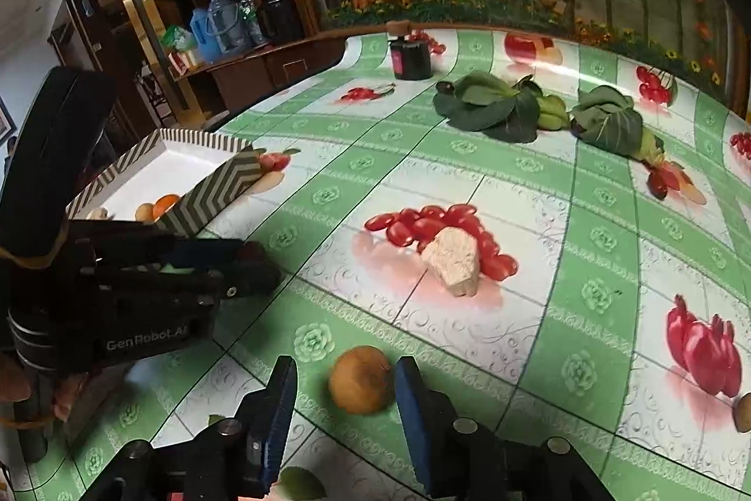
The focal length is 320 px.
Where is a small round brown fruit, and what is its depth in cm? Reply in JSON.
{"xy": [362, 388], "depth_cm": 10.9}
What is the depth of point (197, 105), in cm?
173.3
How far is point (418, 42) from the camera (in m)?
0.34
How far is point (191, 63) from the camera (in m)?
1.42
